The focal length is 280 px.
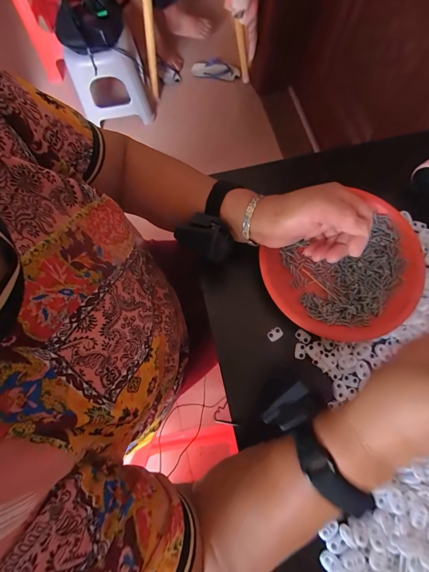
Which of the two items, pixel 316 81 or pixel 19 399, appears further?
pixel 316 81

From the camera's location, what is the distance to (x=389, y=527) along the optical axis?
0.28 metres

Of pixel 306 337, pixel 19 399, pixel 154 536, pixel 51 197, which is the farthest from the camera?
pixel 306 337

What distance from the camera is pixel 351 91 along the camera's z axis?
1.14 metres

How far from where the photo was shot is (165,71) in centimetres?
138.5

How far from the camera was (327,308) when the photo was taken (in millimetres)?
343

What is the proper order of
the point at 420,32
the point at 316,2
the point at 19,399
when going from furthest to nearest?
the point at 316,2, the point at 420,32, the point at 19,399

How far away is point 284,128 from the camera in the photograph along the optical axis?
1462mm

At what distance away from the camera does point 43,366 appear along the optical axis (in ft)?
0.61

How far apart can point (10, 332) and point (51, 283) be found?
5.4 cm

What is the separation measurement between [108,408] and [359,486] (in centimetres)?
19.5

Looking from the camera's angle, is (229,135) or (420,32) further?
(229,135)

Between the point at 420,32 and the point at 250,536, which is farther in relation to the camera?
the point at 420,32

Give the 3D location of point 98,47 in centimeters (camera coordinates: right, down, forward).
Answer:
(-42.4, -87.4, 102.3)

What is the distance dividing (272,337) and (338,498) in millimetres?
170

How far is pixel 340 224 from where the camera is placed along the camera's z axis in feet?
0.86

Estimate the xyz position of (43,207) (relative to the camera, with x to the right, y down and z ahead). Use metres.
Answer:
(-0.141, -0.064, 0.230)

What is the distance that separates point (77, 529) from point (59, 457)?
4.2 centimetres

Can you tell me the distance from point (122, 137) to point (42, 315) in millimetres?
265

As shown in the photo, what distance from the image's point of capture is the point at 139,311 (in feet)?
0.96

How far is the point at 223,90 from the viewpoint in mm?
1413

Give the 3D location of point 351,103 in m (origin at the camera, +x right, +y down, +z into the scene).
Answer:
(0.580, -0.774, 1.181)

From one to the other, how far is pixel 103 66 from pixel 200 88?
518 mm
